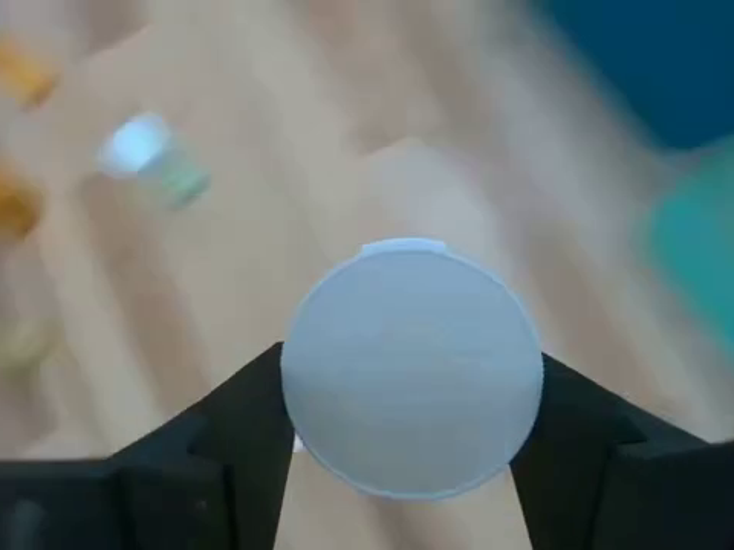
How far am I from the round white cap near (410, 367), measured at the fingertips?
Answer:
The round white cap near (410, 367) is 27 mm away.
